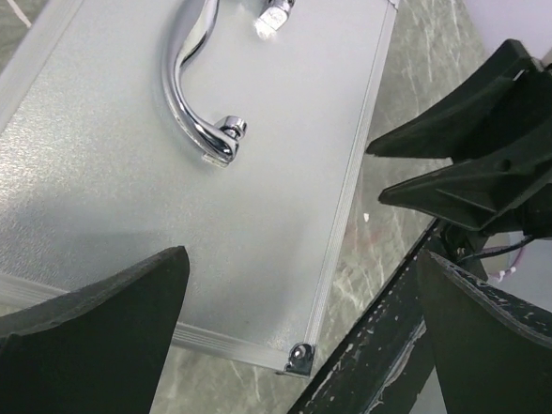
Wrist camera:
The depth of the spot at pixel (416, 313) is 462 millimetres.
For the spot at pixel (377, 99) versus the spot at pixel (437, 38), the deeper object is the spot at pixel (437, 38).
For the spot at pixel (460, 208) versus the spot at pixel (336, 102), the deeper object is the spot at pixel (460, 208).
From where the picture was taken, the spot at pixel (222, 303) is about 170 millimetres away.
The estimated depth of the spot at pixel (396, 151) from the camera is 299 millimetres.
